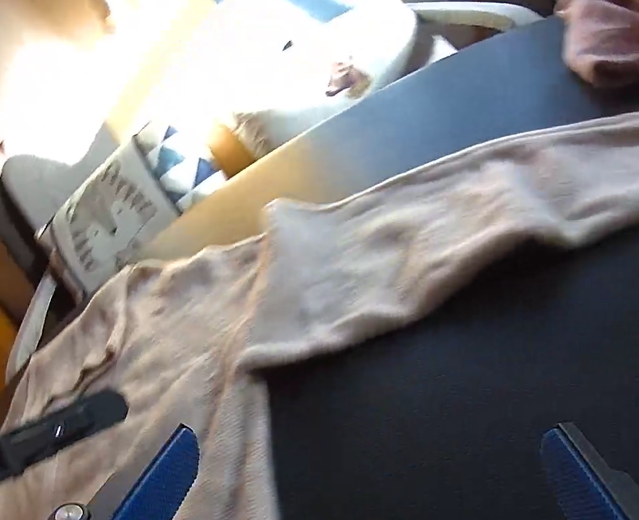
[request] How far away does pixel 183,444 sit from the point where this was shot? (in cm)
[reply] Estimated at 10.1 cm.
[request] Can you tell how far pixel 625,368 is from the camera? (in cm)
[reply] 12.1 cm or so.
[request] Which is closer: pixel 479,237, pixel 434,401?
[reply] That's pixel 434,401.
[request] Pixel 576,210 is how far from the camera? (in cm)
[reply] 18.4 cm.
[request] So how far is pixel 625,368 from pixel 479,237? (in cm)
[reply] approx 9.5 cm
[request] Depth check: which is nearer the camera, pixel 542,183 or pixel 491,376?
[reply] Pixel 491,376, by the look of it.
